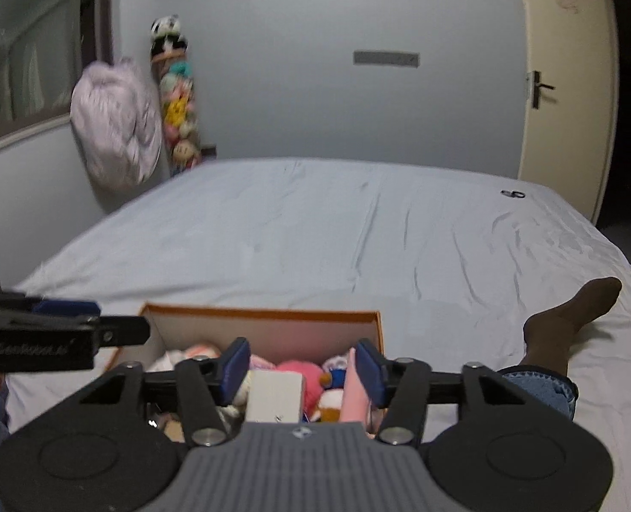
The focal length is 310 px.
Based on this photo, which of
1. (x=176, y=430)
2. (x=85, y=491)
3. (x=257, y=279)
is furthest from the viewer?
(x=257, y=279)

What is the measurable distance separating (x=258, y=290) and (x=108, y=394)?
0.45 m

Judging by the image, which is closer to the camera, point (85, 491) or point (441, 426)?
point (85, 491)

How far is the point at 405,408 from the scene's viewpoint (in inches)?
2.71

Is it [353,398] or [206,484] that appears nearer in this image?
[206,484]

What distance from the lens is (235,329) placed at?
0.38 m

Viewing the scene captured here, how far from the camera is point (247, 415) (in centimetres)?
29.9

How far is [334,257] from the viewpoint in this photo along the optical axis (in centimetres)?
63.8

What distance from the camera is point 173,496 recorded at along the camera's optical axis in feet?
0.12

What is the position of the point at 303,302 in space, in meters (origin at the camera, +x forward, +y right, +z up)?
(0.505, -0.020, -0.074)

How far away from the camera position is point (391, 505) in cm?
3.8

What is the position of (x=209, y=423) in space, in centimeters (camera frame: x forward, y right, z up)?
(6.1, -2.3, -3.7)

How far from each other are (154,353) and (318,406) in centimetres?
22.8

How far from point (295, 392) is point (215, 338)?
5.60 inches

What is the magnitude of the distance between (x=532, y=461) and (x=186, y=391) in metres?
0.08

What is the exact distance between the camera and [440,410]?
0.36m

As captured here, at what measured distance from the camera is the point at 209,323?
1.255 feet

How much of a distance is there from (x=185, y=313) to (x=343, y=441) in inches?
14.45

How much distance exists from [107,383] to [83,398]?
0.01m

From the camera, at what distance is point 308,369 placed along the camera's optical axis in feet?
1.18

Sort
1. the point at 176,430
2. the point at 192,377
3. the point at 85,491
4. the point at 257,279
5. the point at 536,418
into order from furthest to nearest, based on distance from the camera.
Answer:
the point at 257,279 → the point at 176,430 → the point at 192,377 → the point at 536,418 → the point at 85,491

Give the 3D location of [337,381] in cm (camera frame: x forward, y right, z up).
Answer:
(34.3, 2.5, -14.2)

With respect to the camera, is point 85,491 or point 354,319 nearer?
point 85,491
